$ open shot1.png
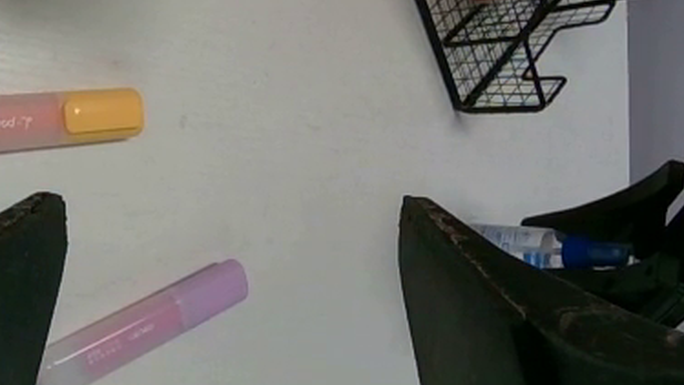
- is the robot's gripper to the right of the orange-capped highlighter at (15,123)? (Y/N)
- Y
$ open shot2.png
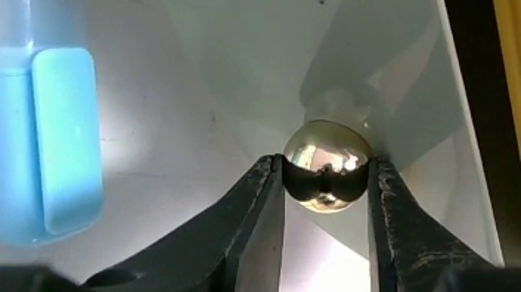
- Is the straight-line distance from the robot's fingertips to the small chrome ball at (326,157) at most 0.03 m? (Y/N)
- Y
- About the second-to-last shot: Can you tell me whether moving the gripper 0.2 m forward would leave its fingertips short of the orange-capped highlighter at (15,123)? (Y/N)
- N
